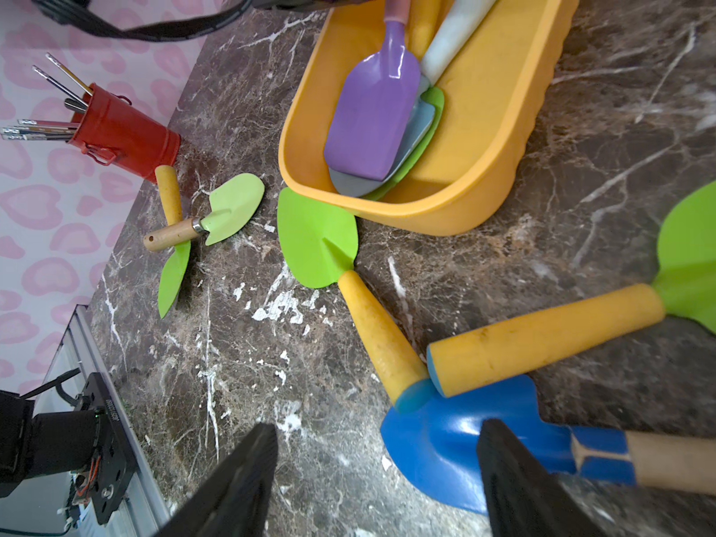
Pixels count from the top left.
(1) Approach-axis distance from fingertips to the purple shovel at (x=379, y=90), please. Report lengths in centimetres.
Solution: 19.1 centimetres
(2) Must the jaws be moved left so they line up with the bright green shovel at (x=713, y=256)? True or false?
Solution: false
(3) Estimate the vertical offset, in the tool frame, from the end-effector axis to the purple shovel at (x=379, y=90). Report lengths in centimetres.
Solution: up: 9.9 centimetres
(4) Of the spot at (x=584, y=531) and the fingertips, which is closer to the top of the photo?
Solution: the fingertips
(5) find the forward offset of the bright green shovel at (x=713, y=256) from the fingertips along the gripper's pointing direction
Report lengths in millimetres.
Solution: 57 millimetres
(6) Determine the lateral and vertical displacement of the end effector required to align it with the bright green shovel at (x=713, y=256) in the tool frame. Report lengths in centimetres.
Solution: right: 14.6 centimetres, then up: 3.5 centimetres
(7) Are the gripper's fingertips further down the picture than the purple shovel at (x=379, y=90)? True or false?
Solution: true
